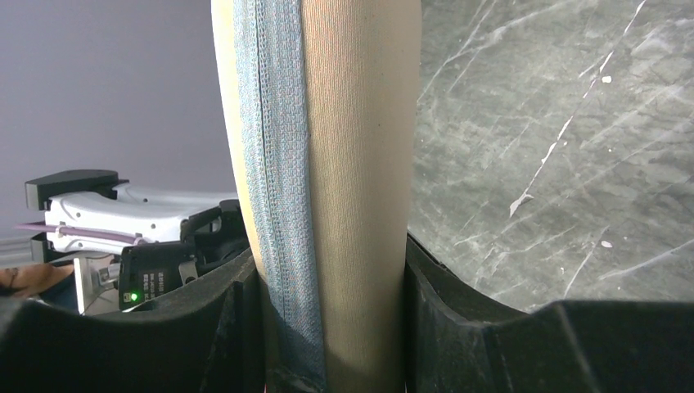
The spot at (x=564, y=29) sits 12.8 inches from the camera.
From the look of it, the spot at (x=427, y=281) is 3.6 inches from the camera.
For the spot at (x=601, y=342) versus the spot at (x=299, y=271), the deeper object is the spot at (x=299, y=271).
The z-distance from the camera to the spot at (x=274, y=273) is 3.7 inches.
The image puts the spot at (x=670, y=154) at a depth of 10.7 inches.
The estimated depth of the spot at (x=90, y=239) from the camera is 15.1 inches.
